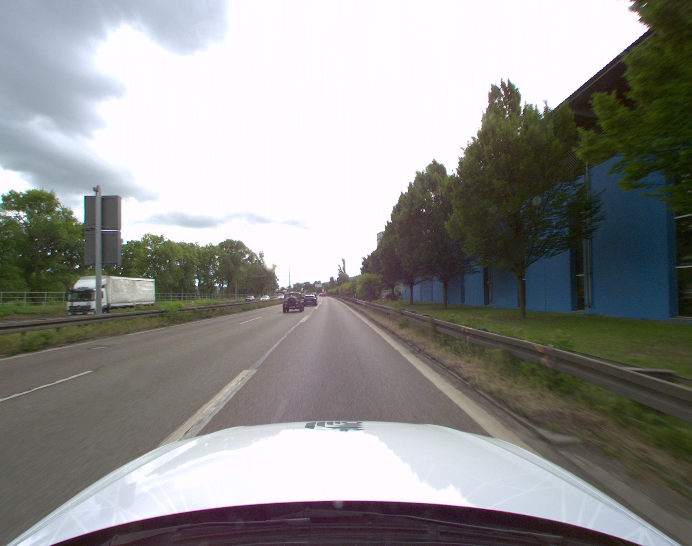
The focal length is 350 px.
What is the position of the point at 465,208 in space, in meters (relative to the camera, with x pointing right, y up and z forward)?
(5.93, 3.16, 18.21)

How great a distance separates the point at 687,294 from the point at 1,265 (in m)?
48.4

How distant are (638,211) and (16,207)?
50.6 m

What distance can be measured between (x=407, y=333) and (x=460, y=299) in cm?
3384

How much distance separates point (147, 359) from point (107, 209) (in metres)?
10.3

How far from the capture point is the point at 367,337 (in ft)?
38.6

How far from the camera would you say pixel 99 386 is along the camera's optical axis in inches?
223

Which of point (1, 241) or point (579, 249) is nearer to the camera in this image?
point (579, 249)

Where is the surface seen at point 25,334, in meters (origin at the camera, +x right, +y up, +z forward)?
(-10.67, -2.03, 11.01)

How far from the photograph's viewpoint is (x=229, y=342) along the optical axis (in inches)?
435

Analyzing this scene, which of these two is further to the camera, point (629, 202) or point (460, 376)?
point (629, 202)

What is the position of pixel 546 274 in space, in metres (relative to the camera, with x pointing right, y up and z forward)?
(14.27, -0.17, 26.01)

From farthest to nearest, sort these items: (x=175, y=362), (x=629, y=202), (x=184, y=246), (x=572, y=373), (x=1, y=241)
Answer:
1. (x=184, y=246)
2. (x=1, y=241)
3. (x=629, y=202)
4. (x=175, y=362)
5. (x=572, y=373)

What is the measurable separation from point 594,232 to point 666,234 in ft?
14.7

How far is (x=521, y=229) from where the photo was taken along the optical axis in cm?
2003

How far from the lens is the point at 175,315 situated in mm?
19432

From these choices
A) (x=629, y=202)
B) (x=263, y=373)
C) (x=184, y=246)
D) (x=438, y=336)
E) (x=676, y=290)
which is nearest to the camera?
(x=263, y=373)

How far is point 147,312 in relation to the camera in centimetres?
1710

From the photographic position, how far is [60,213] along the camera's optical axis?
115 feet

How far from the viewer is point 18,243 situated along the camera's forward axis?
30.7 meters

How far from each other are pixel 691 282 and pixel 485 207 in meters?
10.1

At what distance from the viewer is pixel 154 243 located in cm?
5565

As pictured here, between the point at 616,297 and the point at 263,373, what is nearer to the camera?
the point at 263,373
